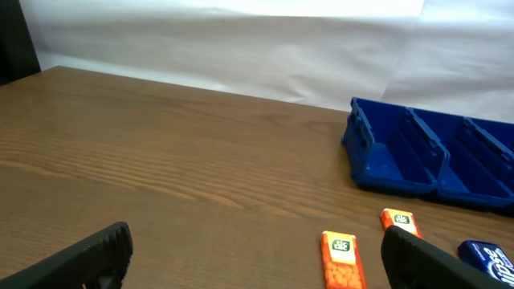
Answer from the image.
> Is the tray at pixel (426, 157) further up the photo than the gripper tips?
yes
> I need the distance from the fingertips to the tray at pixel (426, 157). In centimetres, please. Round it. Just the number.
37
